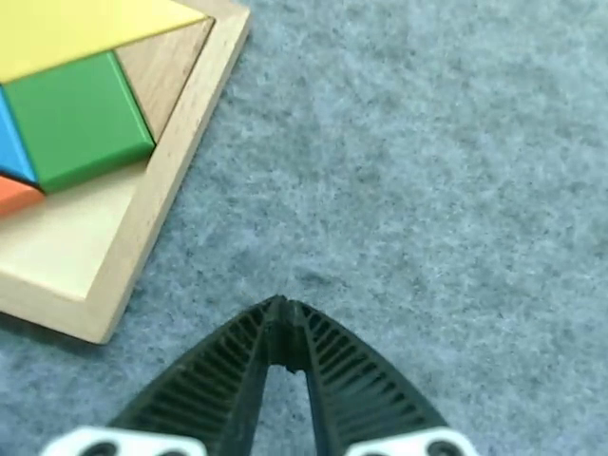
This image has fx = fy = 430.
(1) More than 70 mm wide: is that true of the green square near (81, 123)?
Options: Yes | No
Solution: No
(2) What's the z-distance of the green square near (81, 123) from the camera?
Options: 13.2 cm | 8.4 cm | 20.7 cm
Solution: 13.2 cm
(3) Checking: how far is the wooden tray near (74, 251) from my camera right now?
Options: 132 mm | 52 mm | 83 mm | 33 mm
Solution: 132 mm
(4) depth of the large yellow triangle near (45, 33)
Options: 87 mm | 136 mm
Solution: 136 mm
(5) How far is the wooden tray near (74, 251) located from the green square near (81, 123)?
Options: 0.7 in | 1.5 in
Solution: 1.5 in
